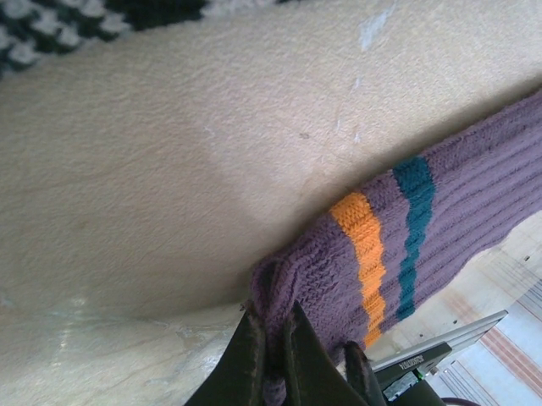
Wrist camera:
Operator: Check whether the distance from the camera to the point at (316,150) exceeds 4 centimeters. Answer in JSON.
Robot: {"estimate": true}
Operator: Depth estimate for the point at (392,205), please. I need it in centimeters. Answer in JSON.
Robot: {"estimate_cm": 8.7}
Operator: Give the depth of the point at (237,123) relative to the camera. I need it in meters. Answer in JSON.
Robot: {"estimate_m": 0.060}
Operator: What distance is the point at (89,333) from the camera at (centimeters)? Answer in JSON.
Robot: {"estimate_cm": 7.7}
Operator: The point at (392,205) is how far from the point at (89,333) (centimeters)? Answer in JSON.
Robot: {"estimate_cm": 8.1}
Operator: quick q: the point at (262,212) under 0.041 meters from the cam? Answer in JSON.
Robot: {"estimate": false}
